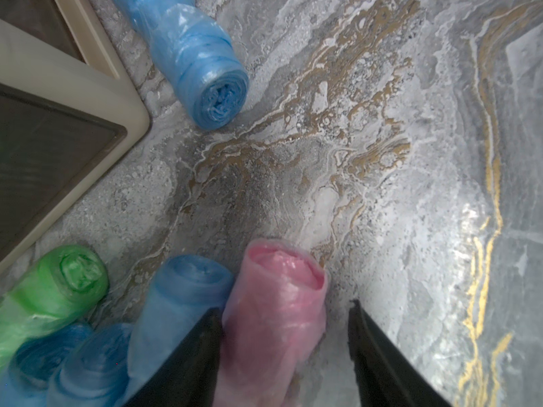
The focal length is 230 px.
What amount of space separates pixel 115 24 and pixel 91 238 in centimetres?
14.2

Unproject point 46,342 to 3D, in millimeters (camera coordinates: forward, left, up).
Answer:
(145, 130, -76)

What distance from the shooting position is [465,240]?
96 millimetres

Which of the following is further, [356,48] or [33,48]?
[356,48]

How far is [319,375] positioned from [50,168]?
17.6cm

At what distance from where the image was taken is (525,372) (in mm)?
90

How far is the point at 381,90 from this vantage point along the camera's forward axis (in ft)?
0.353

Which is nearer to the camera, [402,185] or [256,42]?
[402,185]

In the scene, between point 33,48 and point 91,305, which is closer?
point 33,48

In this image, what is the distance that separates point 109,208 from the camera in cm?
16.2

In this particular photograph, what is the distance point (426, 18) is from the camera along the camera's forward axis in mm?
101

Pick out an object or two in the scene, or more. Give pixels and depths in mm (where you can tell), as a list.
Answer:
- green roll (47, 285): 133 mm
- pink roll (283, 271)

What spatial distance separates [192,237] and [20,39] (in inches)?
4.09

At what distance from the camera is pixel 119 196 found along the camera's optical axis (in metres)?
0.160

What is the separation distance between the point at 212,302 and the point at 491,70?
0.159 meters

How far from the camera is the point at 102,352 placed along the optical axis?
0.126 meters

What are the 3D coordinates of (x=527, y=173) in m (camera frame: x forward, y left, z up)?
(0.089, -0.109, 0.012)

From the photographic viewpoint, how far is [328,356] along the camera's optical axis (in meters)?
0.116
